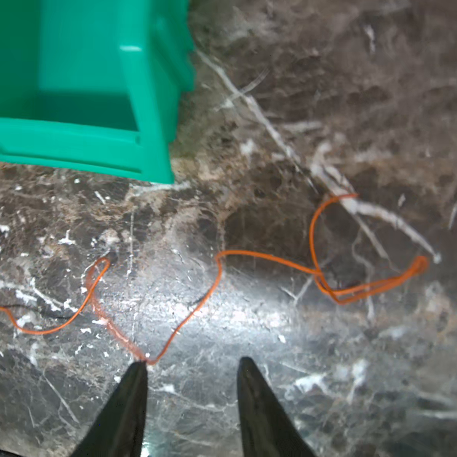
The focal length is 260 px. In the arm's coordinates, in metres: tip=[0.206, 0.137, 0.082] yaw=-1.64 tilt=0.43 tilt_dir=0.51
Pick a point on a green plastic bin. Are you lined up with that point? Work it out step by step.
Green plastic bin: pixel (56, 81)
Going straight down, the gripper lands at: (220, 297)
Gap right in the image ~ -0.110 m
Gap up in the image ~ 0.131 m
Image right, in the arm's axes = (cos(yaw), sin(yaw)) = (cos(-1.64), sin(-1.64)) = (-0.069, -0.998)
Image up, in the arm's axes = (-sin(yaw), cos(yaw)) = (0.998, -0.069)
Move = gap right * image right + gap up * image up = -0.110 * (-0.069, -0.998) + 0.131 * (0.998, -0.069) = (0.138, 0.101) m
New position = tip + move = (0.206, 0.137) + (0.138, 0.101) = (0.344, 0.238) m
Distance to move = sqrt(0.138**2 + 0.101**2) = 0.171 m
Lined up (within 0.02 m)? 0.171 >= 0.02, so no
